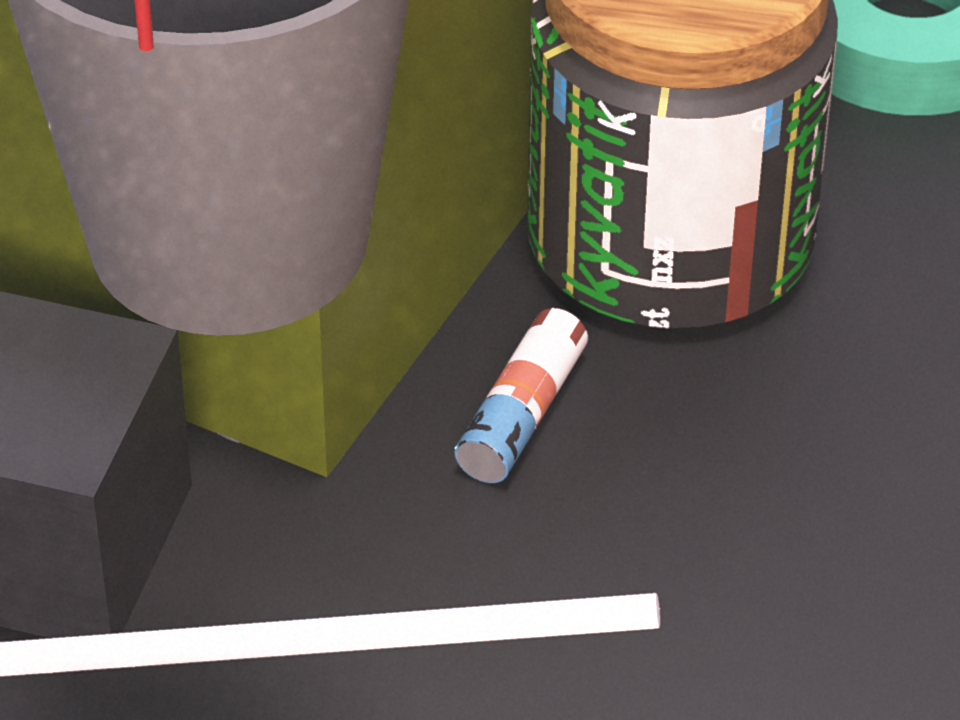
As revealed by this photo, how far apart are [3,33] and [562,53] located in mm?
135

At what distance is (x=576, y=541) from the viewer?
769mm

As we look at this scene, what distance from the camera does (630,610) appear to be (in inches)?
18.37

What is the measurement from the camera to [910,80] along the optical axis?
86.8 cm

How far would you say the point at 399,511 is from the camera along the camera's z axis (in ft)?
2.54

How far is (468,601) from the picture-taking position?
0.76 m

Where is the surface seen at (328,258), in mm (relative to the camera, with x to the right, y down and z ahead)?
(-28, -19, 592)

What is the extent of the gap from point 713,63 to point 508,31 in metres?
0.06

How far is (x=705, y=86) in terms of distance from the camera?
757 millimetres

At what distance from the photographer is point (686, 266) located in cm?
79.5

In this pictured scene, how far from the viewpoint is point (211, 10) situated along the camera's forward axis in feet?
2.01

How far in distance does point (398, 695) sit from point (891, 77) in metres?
0.24

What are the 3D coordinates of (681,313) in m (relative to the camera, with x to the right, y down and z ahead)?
(0.051, -0.012, 0.807)

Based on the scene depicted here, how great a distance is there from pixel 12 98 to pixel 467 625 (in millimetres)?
311

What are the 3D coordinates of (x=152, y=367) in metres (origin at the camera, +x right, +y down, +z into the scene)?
(-0.075, 0.002, 0.733)

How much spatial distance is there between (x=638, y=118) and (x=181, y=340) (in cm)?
12.3

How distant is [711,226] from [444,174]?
0.07 metres

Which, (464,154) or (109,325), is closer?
(109,325)

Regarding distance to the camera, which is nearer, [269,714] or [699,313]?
[269,714]

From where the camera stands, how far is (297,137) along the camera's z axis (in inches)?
21.96

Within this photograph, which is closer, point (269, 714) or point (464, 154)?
point (269, 714)
